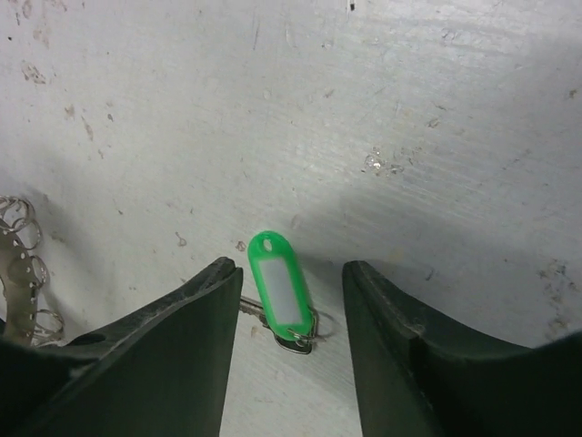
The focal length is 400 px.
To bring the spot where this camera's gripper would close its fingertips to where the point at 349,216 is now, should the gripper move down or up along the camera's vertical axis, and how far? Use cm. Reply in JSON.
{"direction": "up", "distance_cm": 1.9}

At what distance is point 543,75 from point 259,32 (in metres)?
0.09

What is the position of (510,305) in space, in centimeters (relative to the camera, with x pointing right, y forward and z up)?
(7.1, 12.5, -2.8)

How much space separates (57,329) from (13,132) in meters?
0.14

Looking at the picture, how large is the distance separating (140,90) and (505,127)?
151mm

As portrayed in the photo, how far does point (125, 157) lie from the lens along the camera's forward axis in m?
0.20

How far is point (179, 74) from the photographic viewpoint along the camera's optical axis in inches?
6.58

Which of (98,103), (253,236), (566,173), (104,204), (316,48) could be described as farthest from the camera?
(104,204)

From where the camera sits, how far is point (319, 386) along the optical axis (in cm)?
17.8

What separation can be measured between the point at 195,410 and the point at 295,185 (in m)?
0.09

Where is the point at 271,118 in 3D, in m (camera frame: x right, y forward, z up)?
(-0.007, 0.151, 0.038)

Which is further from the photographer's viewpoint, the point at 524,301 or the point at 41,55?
the point at 41,55

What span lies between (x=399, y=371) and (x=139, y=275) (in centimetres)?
18.3

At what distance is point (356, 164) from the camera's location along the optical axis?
139 mm

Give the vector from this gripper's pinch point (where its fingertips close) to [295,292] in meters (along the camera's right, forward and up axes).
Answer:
(0.002, 0.017, -0.013)

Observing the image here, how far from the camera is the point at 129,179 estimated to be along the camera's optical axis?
0.668 ft

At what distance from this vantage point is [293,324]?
0.557ft

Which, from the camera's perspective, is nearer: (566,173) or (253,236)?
(566,173)

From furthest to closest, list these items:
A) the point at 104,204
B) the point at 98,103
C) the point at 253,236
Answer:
1. the point at 104,204
2. the point at 98,103
3. the point at 253,236

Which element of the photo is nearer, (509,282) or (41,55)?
(509,282)

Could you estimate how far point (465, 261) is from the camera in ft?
0.42

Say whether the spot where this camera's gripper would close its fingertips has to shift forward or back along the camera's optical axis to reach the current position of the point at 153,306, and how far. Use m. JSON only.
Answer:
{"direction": "back", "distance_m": 0.053}

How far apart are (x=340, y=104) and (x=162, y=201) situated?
0.345 feet

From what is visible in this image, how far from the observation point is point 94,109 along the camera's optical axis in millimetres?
202

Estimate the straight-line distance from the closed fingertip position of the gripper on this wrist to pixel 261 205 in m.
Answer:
0.03

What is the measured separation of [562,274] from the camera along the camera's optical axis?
115 mm

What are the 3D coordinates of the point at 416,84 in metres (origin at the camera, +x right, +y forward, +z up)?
(0.039, 0.121, 0.041)
